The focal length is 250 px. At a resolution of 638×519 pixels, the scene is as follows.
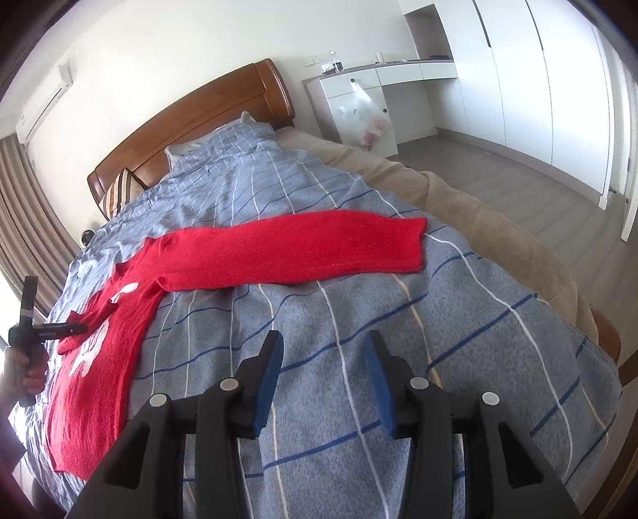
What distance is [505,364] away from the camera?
76 millimetres

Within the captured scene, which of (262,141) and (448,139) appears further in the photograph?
(448,139)

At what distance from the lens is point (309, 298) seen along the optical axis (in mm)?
174

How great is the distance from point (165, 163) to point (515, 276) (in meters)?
2.050

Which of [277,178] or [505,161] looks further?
[505,161]

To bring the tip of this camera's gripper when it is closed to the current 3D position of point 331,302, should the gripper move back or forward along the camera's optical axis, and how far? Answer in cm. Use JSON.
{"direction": "forward", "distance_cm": 3.4}

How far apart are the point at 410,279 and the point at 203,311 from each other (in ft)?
0.631

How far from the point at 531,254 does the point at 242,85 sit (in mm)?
1945

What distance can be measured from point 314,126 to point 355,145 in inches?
20.94

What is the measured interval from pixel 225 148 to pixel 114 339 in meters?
1.277

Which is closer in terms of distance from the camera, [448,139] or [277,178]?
[277,178]

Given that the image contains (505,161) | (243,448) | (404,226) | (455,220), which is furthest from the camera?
(505,161)

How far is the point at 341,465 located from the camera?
0.088m

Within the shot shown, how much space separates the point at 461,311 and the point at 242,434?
0.107 m

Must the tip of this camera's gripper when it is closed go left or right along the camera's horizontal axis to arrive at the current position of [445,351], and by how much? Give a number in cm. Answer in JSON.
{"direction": "right", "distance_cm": 5.3}

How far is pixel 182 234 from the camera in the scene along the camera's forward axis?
40.2 centimetres

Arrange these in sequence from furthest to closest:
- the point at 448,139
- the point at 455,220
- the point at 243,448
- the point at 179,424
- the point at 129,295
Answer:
the point at 448,139
the point at 129,295
the point at 455,220
the point at 243,448
the point at 179,424

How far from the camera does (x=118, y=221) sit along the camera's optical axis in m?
1.084

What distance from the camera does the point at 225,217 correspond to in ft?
1.294

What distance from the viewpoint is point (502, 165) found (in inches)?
50.86

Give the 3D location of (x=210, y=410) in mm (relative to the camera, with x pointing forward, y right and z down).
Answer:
(60, -33, 41)

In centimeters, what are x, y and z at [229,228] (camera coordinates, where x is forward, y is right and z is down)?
(34.2, -13.7, -6.8)

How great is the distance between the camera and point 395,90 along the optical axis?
169.7 centimetres

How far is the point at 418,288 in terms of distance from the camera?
14.3 cm

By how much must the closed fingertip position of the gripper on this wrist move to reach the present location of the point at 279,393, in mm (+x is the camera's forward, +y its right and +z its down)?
(3, -26, 34)

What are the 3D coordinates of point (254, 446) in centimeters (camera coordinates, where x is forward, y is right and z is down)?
(12.6, -4.3, 11.0)

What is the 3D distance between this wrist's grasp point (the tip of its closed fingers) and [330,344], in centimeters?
1.0
